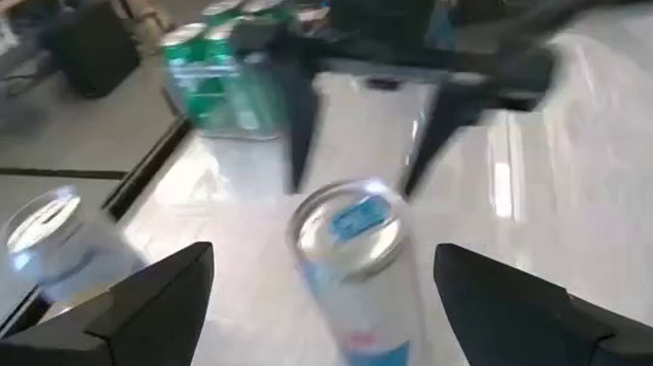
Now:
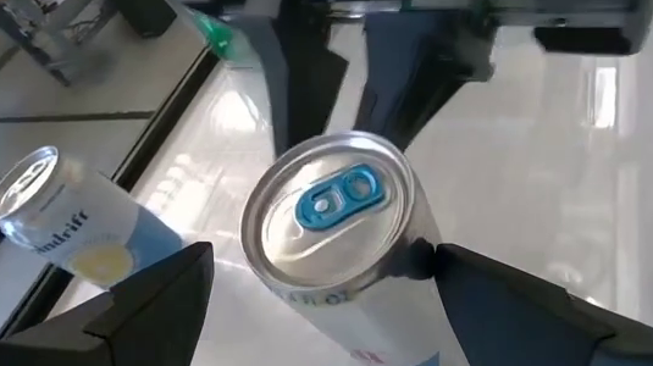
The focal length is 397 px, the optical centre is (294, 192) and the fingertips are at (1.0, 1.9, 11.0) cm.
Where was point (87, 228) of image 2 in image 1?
[94, 265]
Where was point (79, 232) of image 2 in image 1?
[88, 267]
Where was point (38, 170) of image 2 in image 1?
[56, 208]
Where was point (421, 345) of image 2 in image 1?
[397, 332]
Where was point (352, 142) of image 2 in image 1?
[361, 184]
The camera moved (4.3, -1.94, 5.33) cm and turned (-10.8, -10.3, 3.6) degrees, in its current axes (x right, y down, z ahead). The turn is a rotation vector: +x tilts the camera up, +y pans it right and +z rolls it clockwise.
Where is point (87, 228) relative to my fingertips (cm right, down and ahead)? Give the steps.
Match in image 1: (94, 265)
Lens distortion: small
Without the rotation = (94, 265) rotated by (10.8, 10.3, -3.6) degrees = (182, 196)
Parallax in x = 182 - 87 = 95 px
Pixels from centre = 182 - 294 = -112 px
Depth = (focal length · move right - pixels from centre · move ahead) / parallax = (397 · 4.3 - (-112) · 5.33) / 95 = (1707.1 - (-596.96)) / 95 = 2304.06 / 95 = 24.3 cm
Right of the camera = (x - centre x) · depth / focal length = (87 - 294) · 24.3 / 397 = -12.7 cm
Down from the camera = (y - centre y) · depth / focal length = (228 - 192) · 24.3 / 397 = 2.2 cm
Offset = (right, down, depth) - fingertips = (-12.7, 2.2, 24.3) - (1.0, 1.9, 11.0) = (-13.7, 0.3, 13.3) cm
Between the fingers? no
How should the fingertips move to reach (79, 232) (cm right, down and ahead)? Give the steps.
Match in image 1: (88, 267)
Lens distortion: small
Without the rotation = (88, 267) rotated by (10.8, 10.3, -3.6) degrees = (177, 198)
Parallax in x = 177 - 79 = 98 px
Pixels from centre = 177 - 294 = -117 px
Depth = (focal length · move right - pixels from centre · move ahead) / parallax = (397 · 4.3 - (-117) · 5.33) / 98 = (1707.1 - (-623.61)) / 98 = 2330.71 / 98 = 23.8 cm
Right of the camera = (x - centre x) · depth / focal length = (79 - 294) · 23.8 / 397 = -12.9 cm
Down from the camera = (y - centre y) · depth / focal length = (232 - 192) · 23.8 / 397 = 2.4 cm
Offset = (right, down, depth) - fingertips = (-12.9, 2.4, 23.8) - (1.0, 1.9, 11.0) = (-13.9, 0.5, 12.8) cm
Between the fingers? no
